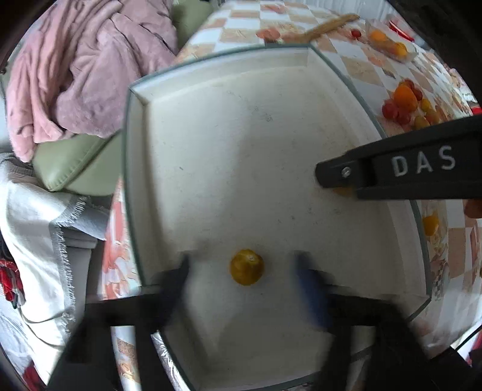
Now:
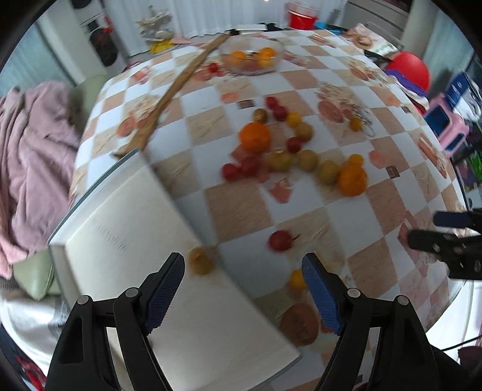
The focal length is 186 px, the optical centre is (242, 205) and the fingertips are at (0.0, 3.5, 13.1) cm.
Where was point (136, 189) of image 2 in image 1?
[292, 78]
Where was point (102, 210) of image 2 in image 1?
[235, 80]
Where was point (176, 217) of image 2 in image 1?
[342, 118]
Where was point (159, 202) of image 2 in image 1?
[324, 99]
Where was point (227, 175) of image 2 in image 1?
[386, 111]
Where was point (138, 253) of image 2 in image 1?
[289, 131]
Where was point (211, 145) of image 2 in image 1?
[367, 85]
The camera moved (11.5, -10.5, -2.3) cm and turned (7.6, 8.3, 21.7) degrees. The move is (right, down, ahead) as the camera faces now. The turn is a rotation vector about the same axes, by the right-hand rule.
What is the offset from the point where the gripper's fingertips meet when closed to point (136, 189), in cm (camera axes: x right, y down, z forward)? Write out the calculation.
In image 1: (292, 78)
Lens distortion: too large to triangulate
Depth ≈ 21.2 cm
Right of the camera ≈ -13.8 cm
Down from the camera ≈ -2.0 cm
Offset = (right, down, depth) - fingertips = (-13.8, -2.0, 21.2) - (0.0, 3.5, 13.1) = (-13.8, -5.5, 8.1) cm
Between the fingers? no
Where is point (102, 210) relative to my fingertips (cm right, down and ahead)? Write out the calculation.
In image 1: (235, 80)
Lens distortion: too large to triangulate
Depth ≈ 20.3 cm
Right of the camera ≈ -19.3 cm
Down from the camera ≈ 0.7 cm
Offset = (right, down, depth) - fingertips = (-19.3, 0.7, 20.3) - (0.0, 3.5, 13.1) = (-19.3, -2.8, 7.2) cm
Between the fingers? no
